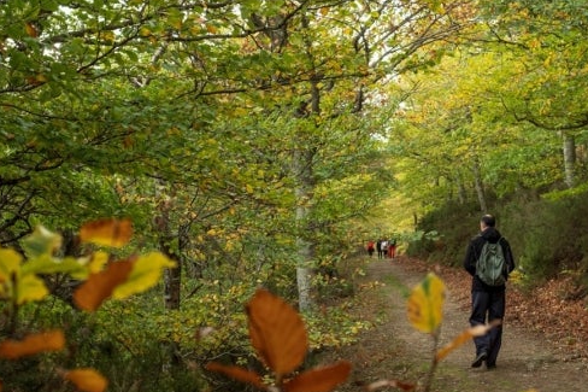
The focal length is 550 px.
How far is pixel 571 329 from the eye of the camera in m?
9.45

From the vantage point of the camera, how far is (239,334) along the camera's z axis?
24.2 ft

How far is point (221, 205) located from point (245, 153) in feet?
8.99

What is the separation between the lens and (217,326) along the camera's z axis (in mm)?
6826

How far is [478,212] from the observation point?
23.2m

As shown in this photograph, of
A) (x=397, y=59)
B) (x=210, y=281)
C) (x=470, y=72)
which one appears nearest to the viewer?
(x=397, y=59)

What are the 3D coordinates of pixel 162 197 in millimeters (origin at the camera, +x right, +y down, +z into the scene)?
(-1620, 9, 6980)

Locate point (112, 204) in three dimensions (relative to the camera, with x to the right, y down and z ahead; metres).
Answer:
(-1.51, 0.07, 4.78)

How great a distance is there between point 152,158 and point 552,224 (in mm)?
12180

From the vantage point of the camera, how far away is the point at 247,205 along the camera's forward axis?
20.6 ft

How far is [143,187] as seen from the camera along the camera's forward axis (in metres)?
6.90

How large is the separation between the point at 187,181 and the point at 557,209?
11900 mm

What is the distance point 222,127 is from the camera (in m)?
4.88

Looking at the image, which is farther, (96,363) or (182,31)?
(96,363)

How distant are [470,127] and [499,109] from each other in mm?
3812

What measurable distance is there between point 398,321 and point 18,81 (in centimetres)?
1134

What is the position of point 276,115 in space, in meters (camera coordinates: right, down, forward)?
(-0.26, -1.22, 8.30)

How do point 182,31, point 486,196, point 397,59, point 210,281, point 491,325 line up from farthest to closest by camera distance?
1. point 486,196
2. point 210,281
3. point 397,59
4. point 182,31
5. point 491,325

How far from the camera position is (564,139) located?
13108mm

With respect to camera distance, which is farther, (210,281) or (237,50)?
(210,281)

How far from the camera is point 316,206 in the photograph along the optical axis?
8.74 meters

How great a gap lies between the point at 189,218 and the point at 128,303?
1.69 m

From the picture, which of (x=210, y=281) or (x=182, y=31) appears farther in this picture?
(x=210, y=281)
